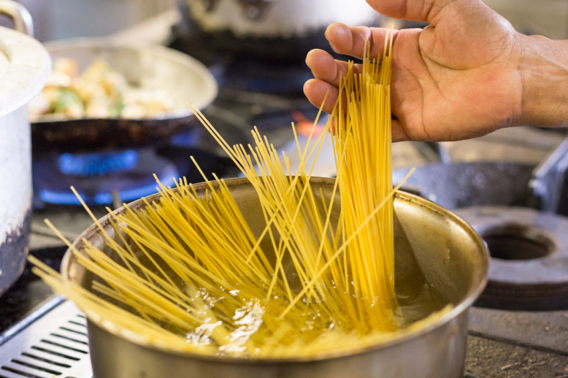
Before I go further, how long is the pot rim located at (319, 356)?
23.4 cm
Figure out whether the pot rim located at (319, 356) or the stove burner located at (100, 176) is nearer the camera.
the pot rim
